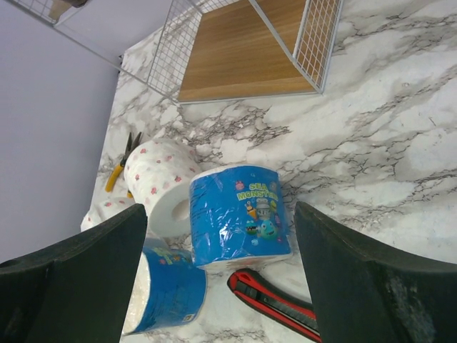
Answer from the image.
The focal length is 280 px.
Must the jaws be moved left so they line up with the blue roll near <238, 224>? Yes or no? No.
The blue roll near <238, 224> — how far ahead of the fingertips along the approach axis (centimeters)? Roughly 6.1 centimeters.
